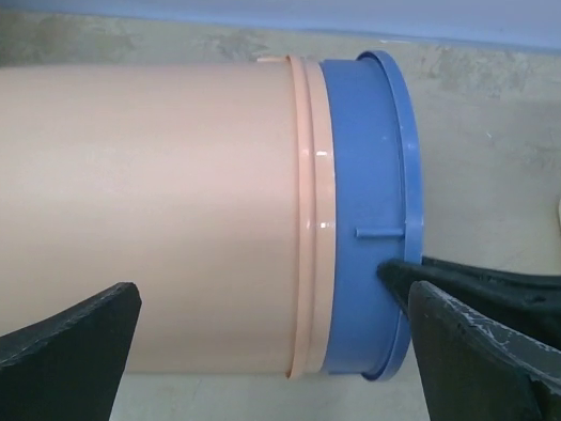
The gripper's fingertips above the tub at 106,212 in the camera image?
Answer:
No.
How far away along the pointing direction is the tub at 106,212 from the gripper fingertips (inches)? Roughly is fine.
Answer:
Something like 3 in.
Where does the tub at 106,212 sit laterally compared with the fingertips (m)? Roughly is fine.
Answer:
Close to 0.09 m to the left.
